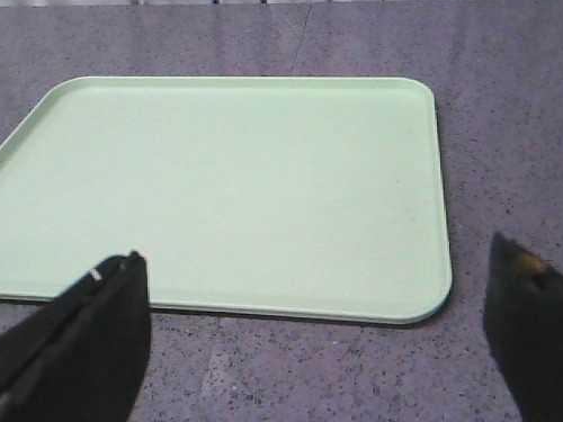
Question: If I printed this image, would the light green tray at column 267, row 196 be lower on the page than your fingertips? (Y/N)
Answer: N

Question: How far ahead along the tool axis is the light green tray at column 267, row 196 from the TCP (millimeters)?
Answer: 286mm

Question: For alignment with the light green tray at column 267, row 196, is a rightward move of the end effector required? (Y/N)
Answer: N

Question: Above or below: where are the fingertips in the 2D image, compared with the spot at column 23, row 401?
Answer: above

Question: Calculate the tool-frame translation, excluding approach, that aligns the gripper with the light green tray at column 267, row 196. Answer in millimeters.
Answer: left by 32mm, then down by 120mm

